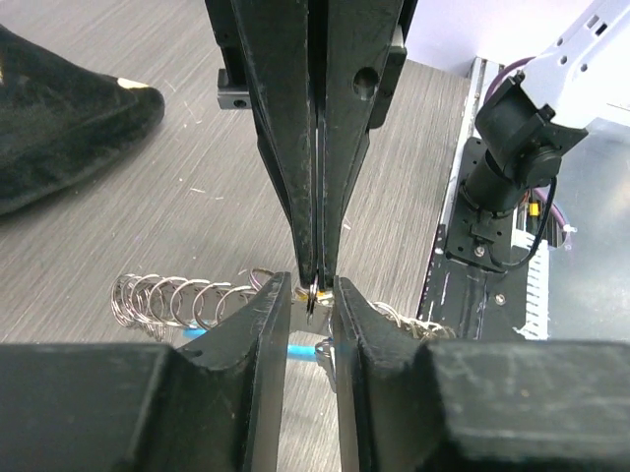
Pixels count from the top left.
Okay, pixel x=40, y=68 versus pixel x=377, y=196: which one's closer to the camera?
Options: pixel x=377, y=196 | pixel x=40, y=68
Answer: pixel x=40, y=68
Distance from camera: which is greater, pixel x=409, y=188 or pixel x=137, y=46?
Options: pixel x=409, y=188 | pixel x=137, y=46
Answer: pixel x=137, y=46
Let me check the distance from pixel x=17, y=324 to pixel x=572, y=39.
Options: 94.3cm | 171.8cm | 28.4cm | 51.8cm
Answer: 51.8cm
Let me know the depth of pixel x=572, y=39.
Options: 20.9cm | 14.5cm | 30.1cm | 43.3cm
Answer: 30.1cm
